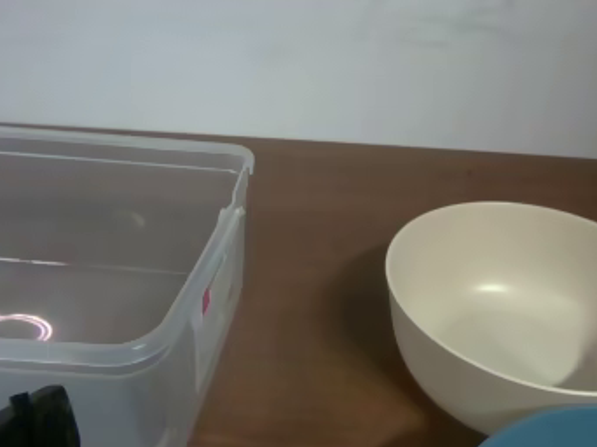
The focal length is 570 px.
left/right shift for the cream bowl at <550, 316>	right: 13.3cm
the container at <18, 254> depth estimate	39.7cm
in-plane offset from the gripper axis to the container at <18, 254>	left: 23.6cm; down: 12.3cm
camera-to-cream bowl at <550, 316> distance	37.9cm
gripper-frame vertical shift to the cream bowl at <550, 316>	down: 15.2cm
